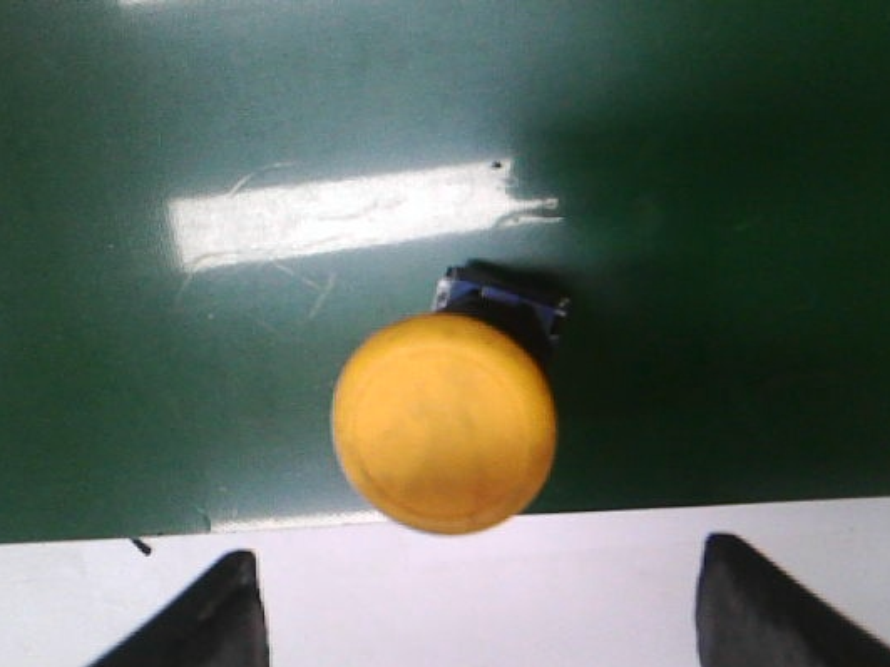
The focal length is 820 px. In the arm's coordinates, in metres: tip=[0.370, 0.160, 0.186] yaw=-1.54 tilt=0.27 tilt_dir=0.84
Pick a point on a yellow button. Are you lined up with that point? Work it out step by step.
Yellow button: at (442, 405)
Going straight down, the gripper lands at: (565, 441)
Gap right in the picture ≈ -0.013 m
Gap up in the picture ≈ 0.023 m
Picture right, in the arm's axes = (cos(yaw), sin(yaw)) = (cos(-1.54), sin(-1.54)) = (0.031, -1.000)
Picture up, in the arm's axes = (-sin(yaw), cos(yaw)) = (1.000, 0.031)
Move = gap right · picture right + gap up · picture up = -0.013 · (0.031, -1.000) + 0.023 · (1.000, 0.031) = (0.023, 0.014) m
Goal = tip + move = (0.370, 0.160) + (0.023, 0.014) = (0.393, 0.174) m
Length of the move = √(0.023² + 0.014²) = 0.027 m
Lined up (within 0.02 m)? 0.027 ≥ 0.02, so no
